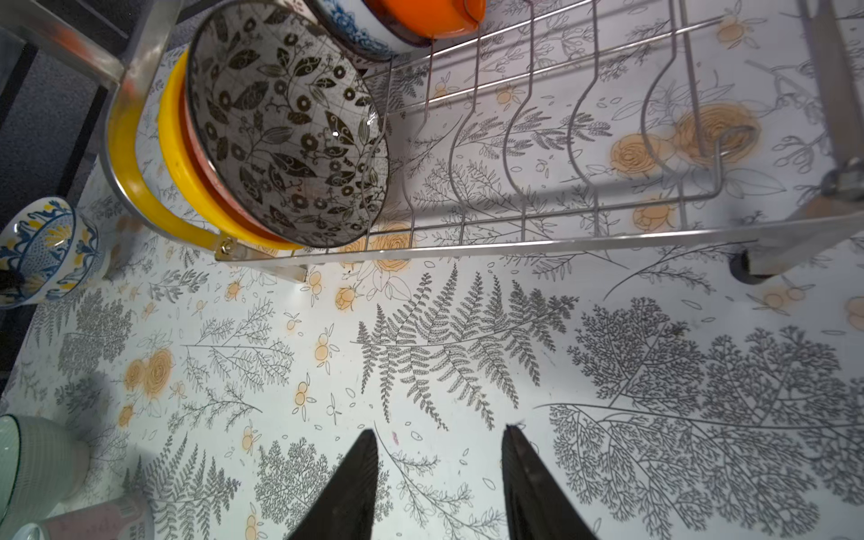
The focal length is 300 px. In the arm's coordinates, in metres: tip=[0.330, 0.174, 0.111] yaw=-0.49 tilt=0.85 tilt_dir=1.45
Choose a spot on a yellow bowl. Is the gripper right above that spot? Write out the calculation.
Yellow bowl: at (182, 173)
Spot straight below the gripper: (500, 413)
Error right in the image ≈ -0.118 m
Error up in the image ≈ 0.102 m
Image right, in the arm's axes = (cos(yaw), sin(yaw)) = (cos(-0.49), sin(-0.49)) = (0.882, -0.471)
Image up, in the arm's axes = (-sin(yaw), cos(yaw)) = (0.471, 0.882)
Move = error right × image right + error up × image up = -0.118 × (0.882, -0.471) + 0.102 × (0.471, 0.882) = (-0.056, 0.146) m
Goal = tip + move = (0.330, 0.174) + (-0.056, 0.146) = (0.274, 0.320) m
Distance to move = √((-0.056)² + 0.146²) = 0.156 m
Lined up (within 0.02 m)? 0.156 ≥ 0.02, so no
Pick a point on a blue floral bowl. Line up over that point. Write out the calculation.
Blue floral bowl: at (369, 32)
Spot straight below the gripper: (500, 413)
Error right in the image ≈ -0.049 m
Error up in the image ≈ 0.202 m
Image right, in the arm's axes = (cos(yaw), sin(yaw)) = (cos(-0.49), sin(-0.49)) = (0.882, -0.471)
Image up, in the arm's axes = (-sin(yaw), cos(yaw)) = (0.471, 0.882)
Move = error right × image right + error up × image up = -0.049 × (0.882, -0.471) + 0.202 × (0.471, 0.882) = (0.052, 0.201) m
Goal = tip + move = (0.330, 0.174) + (0.052, 0.201) = (0.382, 0.375) m
Distance to move = √(0.052² + 0.201²) = 0.208 m
Lined up before moving (within 0.02 m)? 0.208 ≥ 0.02, so no
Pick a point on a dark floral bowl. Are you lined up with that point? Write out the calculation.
Dark floral bowl: at (290, 135)
Spot straight below the gripper: (500, 413)
Error right in the image ≈ -0.115 m
Error up in the image ≈ 0.162 m
Image right, in the arm's axes = (cos(yaw), sin(yaw)) = (cos(-0.49), sin(-0.49)) = (0.882, -0.471)
Image up, in the arm's axes = (-sin(yaw), cos(yaw)) = (0.471, 0.882)
Move = error right × image right + error up × image up = -0.115 × (0.882, -0.471) + 0.162 × (0.471, 0.882) = (-0.025, 0.197) m
Goal = tip + move = (0.330, 0.174) + (-0.025, 0.197) = (0.305, 0.371) m
Distance to move = √((-0.025)² + 0.197²) = 0.199 m
Lined up (within 0.02 m)? 0.199 ≥ 0.02, so no
